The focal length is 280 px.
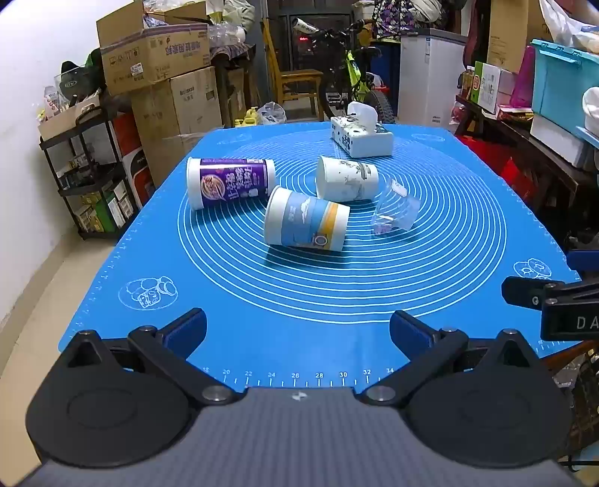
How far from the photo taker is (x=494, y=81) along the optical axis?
2.578 ft

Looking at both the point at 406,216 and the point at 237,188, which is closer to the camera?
the point at 406,216

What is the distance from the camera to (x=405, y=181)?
0.444m

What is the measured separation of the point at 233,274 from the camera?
0.985ft

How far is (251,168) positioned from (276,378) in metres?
0.275

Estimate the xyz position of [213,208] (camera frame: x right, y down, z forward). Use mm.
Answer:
(-129, -54, 404)

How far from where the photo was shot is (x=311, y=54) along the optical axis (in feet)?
8.780

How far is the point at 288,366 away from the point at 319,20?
133.02 inches

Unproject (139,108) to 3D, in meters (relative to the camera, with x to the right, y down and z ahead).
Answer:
(-0.683, -0.585, 0.945)

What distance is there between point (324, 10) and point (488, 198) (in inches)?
123.78

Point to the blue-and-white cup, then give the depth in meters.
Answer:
[305, 224], 0.286 meters

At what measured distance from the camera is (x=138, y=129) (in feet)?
3.337

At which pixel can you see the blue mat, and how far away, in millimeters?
(300, 299), 270 millimeters

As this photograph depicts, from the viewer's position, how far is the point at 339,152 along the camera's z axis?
543 mm

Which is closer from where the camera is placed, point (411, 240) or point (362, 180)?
point (411, 240)

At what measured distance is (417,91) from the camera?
4.861ft

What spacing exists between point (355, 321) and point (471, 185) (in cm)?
36.9

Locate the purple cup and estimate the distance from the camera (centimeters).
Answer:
(230, 183), 36.6 centimeters

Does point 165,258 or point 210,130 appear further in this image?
point 210,130

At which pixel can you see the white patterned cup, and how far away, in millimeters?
(346, 179), 359 millimeters

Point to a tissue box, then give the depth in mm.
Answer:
[361, 138], 490 mm

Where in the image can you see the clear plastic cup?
(395, 211)

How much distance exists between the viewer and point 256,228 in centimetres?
36.1
